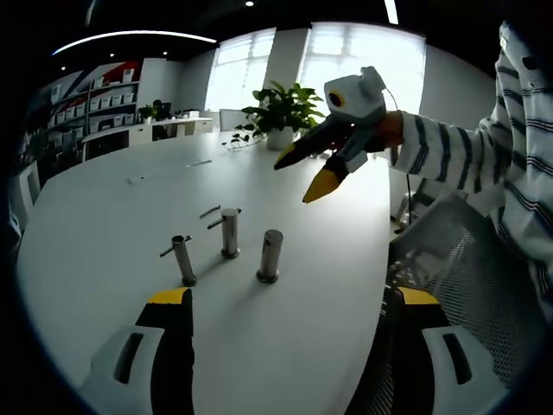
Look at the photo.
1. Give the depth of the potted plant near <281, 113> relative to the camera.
778 mm.
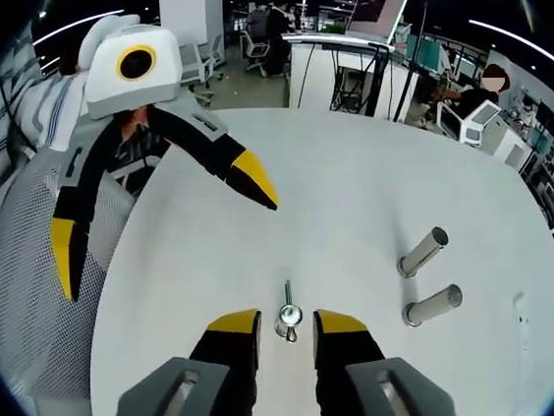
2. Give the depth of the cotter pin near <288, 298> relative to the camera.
167 mm.
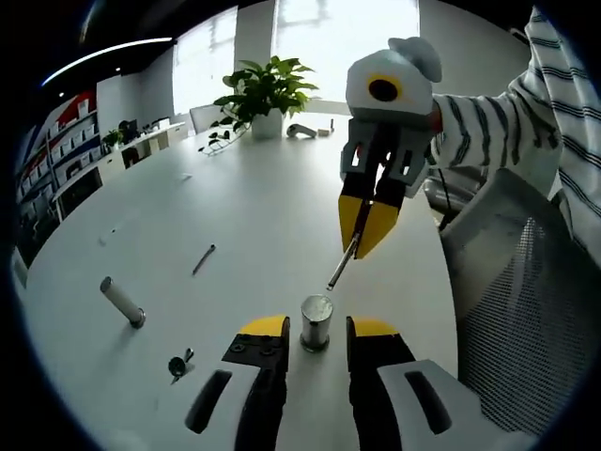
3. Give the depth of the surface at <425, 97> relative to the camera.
109 mm.
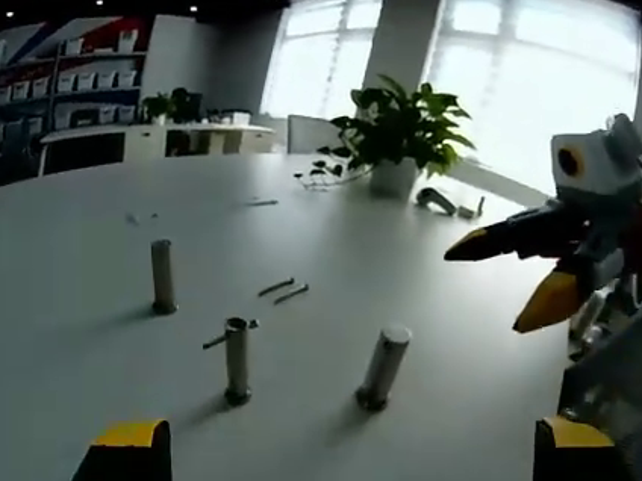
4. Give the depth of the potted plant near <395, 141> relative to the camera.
830 mm.
